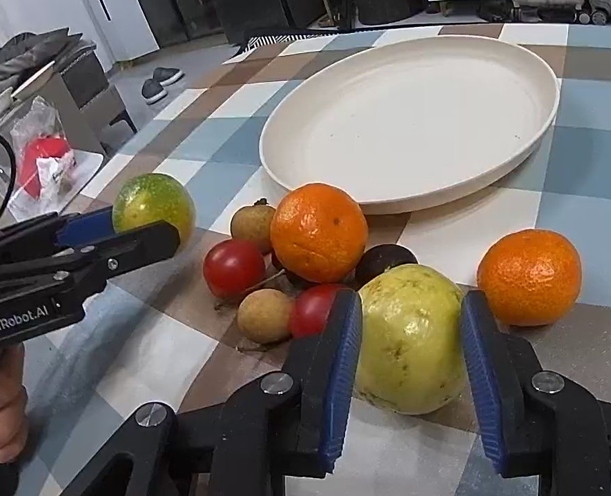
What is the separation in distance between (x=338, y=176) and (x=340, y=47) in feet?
0.858

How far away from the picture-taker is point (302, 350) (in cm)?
9.8

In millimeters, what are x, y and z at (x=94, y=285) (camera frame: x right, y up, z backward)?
(-107, -21, -195)

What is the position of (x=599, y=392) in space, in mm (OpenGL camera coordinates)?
(115, -64, -136)

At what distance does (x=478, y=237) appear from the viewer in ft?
0.705

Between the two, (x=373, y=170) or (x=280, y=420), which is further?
(x=373, y=170)

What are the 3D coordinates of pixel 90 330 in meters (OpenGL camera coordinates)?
(-0.169, -0.065, -0.292)

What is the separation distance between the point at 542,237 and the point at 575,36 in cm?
30.8

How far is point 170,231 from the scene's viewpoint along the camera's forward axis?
0.739 feet

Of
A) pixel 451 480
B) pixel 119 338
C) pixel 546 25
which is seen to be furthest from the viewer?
pixel 546 25

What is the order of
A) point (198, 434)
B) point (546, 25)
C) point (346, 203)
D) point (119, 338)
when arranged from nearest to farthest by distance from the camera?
1. point (198, 434)
2. point (346, 203)
3. point (119, 338)
4. point (546, 25)

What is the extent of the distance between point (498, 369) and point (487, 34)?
1.359ft

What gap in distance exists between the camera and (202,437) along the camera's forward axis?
0.076 meters

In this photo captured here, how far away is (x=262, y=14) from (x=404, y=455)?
262.2 cm

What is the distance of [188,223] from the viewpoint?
0.254 meters

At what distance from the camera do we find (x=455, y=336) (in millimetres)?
121

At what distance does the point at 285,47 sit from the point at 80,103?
66.53 inches

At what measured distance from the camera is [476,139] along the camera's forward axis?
0.881ft

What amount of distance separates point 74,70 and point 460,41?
198.6 cm

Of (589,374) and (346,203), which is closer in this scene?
(589,374)

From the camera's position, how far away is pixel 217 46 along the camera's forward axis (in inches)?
109.04

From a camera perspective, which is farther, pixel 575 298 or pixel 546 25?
pixel 546 25

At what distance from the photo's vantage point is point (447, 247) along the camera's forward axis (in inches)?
8.64
